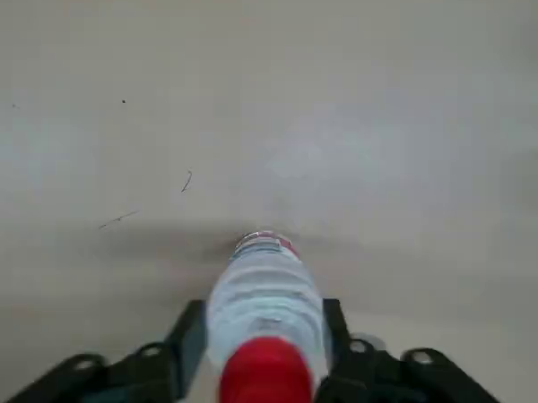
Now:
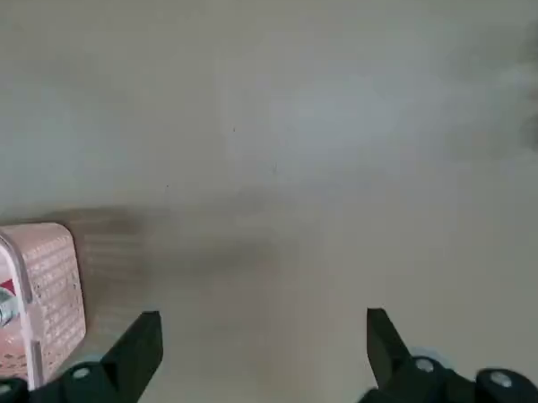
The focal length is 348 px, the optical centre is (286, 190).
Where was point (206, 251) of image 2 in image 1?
[27, 322]
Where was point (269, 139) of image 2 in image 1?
[180, 127]
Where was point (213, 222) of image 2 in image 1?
[51, 268]
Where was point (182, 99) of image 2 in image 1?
[31, 32]
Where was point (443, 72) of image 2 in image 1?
[510, 54]
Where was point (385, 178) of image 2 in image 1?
[386, 230]
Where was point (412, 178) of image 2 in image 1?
[435, 237]
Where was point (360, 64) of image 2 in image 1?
[363, 19]
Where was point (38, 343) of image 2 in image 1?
out of view
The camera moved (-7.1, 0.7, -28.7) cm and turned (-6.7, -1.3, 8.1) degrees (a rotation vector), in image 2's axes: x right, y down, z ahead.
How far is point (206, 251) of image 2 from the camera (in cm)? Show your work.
Match in image 1: (27, 322)
Lens distortion: small
With the camera's turn undone = (27, 322) rotated by (6.7, 1.3, -8.1) degrees = (66, 308)
Disparity in x = 66 − 206 = -140 px
Pixels from centre = 66 − 286 = -220 px
Depth = (focal length × move right − pixels from centre × move ahead) ÷ disparity = (348 × (-7.1) − (-220) × (-28.7)) ÷ (-140) = (-2470.8 − 6314) ÷ (-140) = -8784.8 ÷ (-140) = 62.7 cm
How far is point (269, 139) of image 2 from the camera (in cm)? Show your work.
Match in image 1: (180, 127)
Lens distortion: small
With the camera's turn undone = (180, 127) rotated by (6.7, 1.3, -8.1) degrees = (175, 100)
Disparity in x = 175 − 269 = -94 px
Pixels from centre = 175 − 286 = -111 px
Depth = (focal length × move right − pixels from centre × move ahead) ÷ disparity = (348 × (-7.1) − (-111) × (-28.7)) ÷ (-94) = (-2470.8 − 3185.7) ÷ (-94) = -5656.5 ÷ (-94) = 60.2 cm
